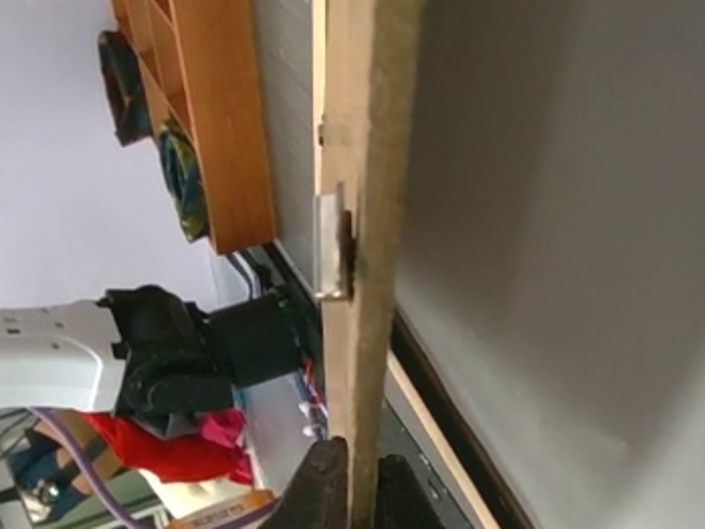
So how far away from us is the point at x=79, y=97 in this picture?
Approx. 82.7 cm

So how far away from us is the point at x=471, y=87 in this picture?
Approx. 33.0 cm

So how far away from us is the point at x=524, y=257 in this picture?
Approx. 32.7 cm

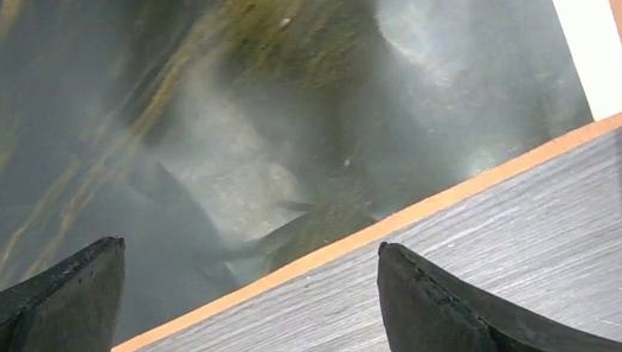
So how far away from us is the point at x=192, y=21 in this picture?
Approx. 15.0 cm

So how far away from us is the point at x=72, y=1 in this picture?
Approx. 14.4 cm

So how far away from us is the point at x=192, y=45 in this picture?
Approx. 15.4 cm

